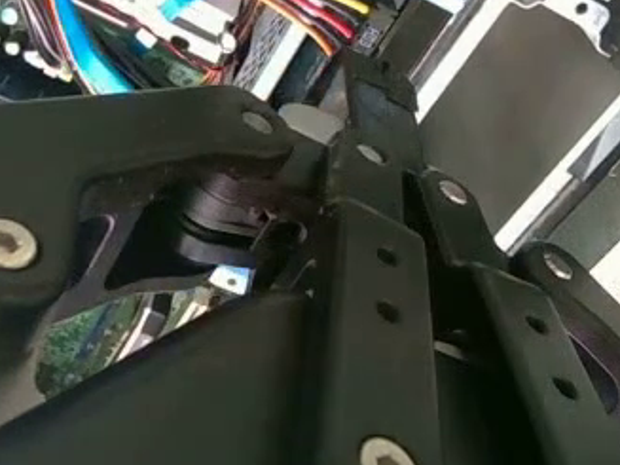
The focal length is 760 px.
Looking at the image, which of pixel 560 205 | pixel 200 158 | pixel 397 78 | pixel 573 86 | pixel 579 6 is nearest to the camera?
pixel 200 158

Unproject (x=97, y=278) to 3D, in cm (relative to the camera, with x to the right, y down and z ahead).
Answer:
(-2.8, 0.6, 10.1)

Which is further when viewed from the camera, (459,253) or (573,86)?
(573,86)

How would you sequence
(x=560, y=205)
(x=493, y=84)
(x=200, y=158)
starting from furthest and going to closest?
(x=493, y=84) → (x=560, y=205) → (x=200, y=158)

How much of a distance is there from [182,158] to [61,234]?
25 mm

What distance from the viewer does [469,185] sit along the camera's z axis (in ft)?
0.963

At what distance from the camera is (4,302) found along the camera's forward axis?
6.6 centimetres

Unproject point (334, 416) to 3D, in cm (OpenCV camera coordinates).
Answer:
(0.2, 1.6, 6.7)

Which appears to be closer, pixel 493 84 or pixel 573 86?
pixel 573 86

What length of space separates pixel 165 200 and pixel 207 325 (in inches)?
1.27

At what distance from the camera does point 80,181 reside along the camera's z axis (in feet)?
0.270

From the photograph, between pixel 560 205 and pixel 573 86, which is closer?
pixel 560 205

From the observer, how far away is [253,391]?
0.075 m

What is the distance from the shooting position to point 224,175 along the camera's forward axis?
10.5cm

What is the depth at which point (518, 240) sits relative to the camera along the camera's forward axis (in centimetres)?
21.5

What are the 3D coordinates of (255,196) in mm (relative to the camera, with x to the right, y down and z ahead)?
(-8, -5, 108)

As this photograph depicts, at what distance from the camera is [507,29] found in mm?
312

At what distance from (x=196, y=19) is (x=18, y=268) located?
0.293 metres

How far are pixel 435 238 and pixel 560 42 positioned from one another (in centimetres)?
17.7

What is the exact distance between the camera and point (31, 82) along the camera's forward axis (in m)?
0.335

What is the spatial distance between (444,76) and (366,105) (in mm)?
66

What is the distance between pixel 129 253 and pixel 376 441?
0.052 metres

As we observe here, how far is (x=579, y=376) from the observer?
0.090 metres
